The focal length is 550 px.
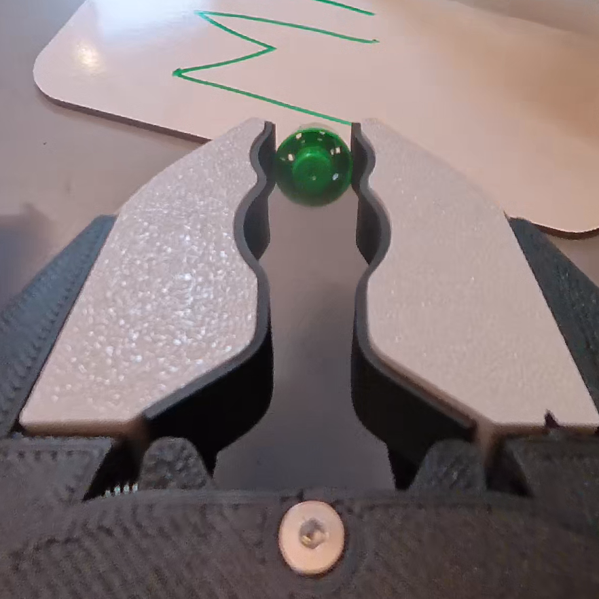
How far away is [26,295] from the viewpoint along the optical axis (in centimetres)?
8.2

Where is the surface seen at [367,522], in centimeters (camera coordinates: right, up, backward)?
(0.6, -2.0, -5.8)

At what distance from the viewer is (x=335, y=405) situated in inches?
6.57

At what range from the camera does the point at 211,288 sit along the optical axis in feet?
0.273

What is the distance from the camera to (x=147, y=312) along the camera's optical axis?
80 mm

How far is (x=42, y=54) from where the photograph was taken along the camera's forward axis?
0.677 ft

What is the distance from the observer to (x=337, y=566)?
2.19 inches

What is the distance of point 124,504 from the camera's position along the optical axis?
59 millimetres

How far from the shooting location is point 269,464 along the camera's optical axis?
0.528ft

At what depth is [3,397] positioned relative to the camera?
0.071m
